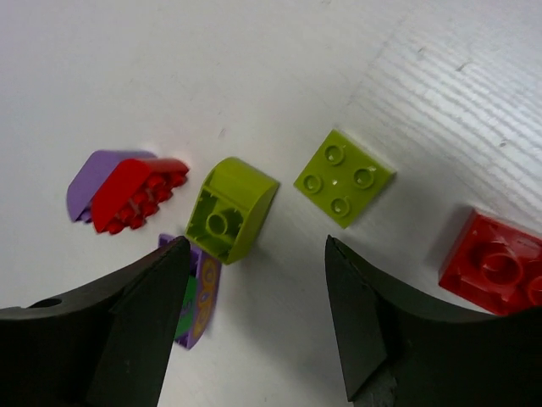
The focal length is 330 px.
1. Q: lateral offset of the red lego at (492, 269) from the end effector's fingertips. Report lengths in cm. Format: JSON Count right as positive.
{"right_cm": 8.8}
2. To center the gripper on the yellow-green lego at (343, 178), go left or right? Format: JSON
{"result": "right"}
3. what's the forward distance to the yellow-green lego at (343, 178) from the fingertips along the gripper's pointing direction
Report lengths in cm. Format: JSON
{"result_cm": 1.9}
